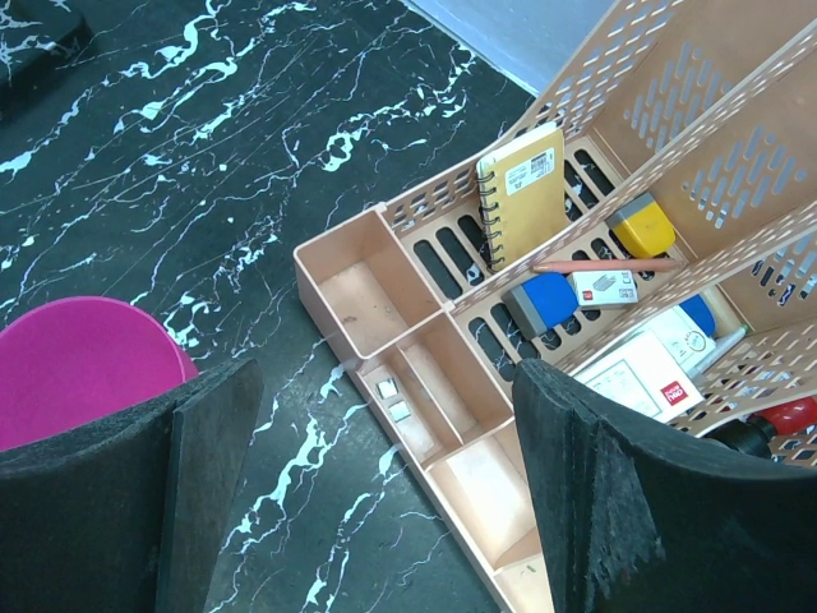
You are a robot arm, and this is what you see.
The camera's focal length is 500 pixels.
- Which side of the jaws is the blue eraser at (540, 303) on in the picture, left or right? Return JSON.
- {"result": "right"}
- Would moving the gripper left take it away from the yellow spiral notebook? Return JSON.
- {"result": true}
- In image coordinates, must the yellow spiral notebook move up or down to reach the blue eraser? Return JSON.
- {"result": "down"}
